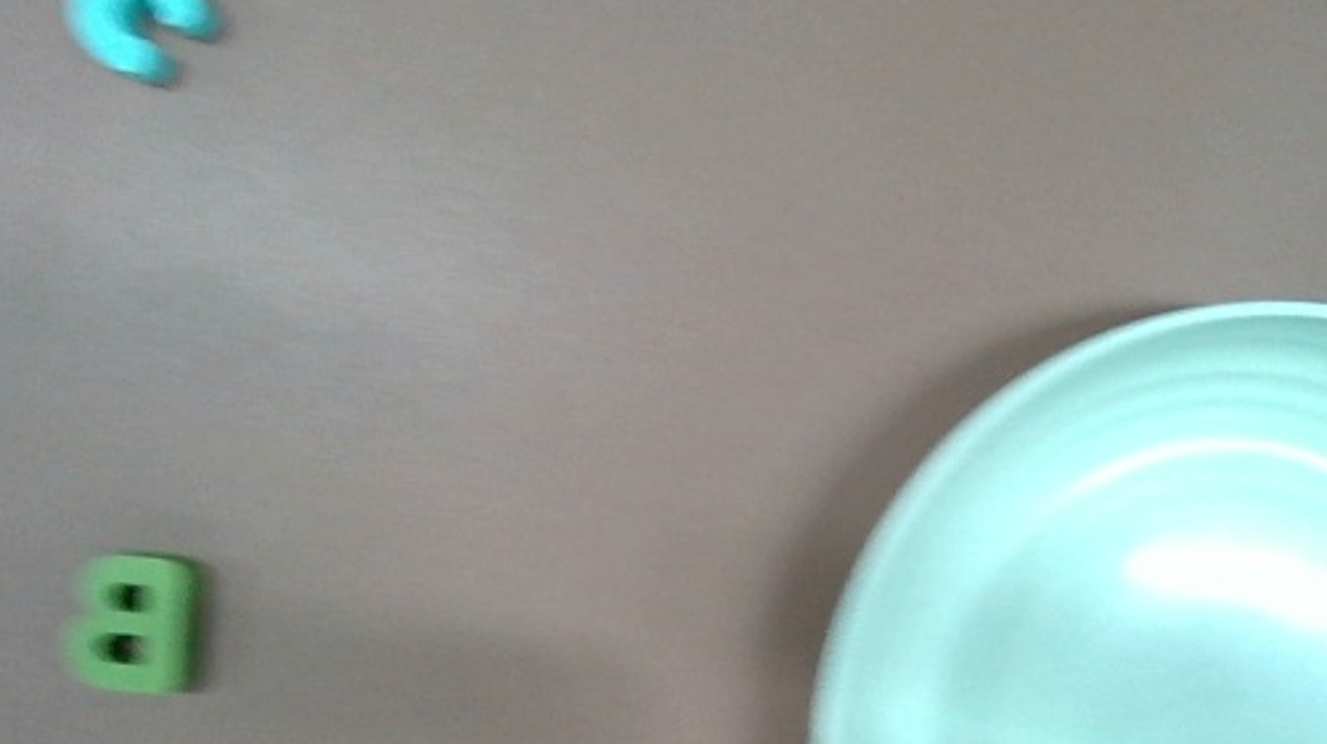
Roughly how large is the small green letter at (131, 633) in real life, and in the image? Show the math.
Physical span: about 3.1 cm
Opposite edges: (128, 692), (136, 554)
Span in the image = sqrt((136 - 128)^2 + (692 - 554)^2) = 138 px
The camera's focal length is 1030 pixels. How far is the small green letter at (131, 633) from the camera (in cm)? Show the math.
Depth = focal length * physical span / span in the image = 1030 * 3.1 / 138 = 23.1 cm
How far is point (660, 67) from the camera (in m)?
0.233
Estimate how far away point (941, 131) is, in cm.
23.8
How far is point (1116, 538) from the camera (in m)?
0.241
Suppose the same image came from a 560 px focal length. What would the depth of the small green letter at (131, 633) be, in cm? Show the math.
Depth = focal length * physical span / span in the image = 560 * 3.1 / 138 = 12.6 cm
